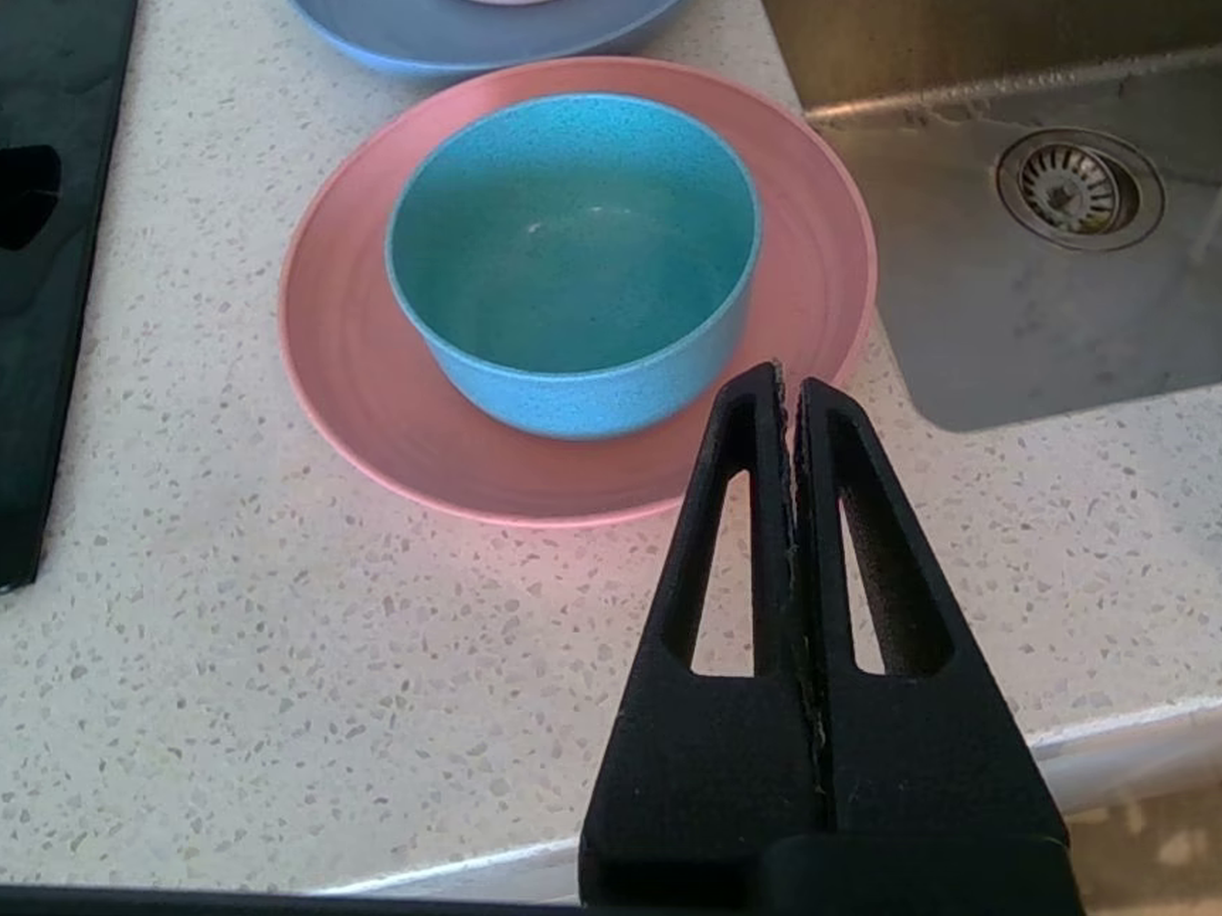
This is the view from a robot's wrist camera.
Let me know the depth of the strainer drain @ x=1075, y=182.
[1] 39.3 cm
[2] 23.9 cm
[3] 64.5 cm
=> 3
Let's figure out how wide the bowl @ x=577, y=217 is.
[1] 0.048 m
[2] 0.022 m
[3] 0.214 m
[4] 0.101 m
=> 4
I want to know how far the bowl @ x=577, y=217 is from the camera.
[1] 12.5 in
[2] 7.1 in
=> 1
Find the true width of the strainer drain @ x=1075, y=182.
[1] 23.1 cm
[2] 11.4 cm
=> 2
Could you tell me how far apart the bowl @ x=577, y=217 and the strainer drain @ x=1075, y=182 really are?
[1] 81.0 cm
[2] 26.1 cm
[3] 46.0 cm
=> 3
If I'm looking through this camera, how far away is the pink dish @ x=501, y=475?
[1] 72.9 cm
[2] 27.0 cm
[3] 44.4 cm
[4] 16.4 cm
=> 2
